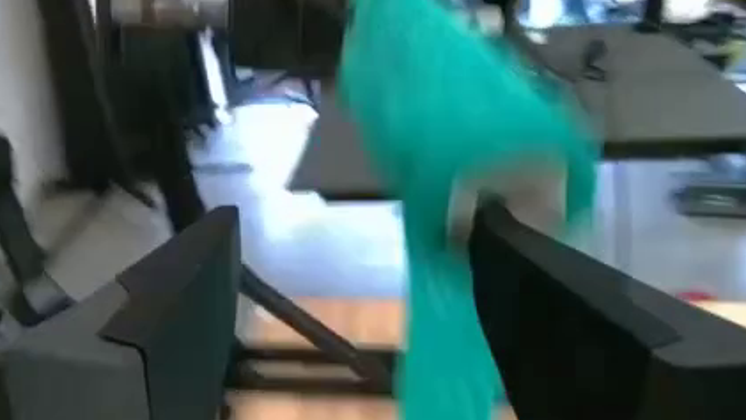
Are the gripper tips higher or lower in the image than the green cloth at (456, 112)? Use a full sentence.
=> In the image, the gripper tips appear lower than the green cloth at (456, 112).
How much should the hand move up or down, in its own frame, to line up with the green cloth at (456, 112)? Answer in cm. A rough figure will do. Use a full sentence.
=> In the gripper frame, the vertical correction needed to align with the green cloth is 2 cm up.
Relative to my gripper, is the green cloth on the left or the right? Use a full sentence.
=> To line up with the green cloth, the gripper must shift right.
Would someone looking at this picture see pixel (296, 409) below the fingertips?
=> Yes.
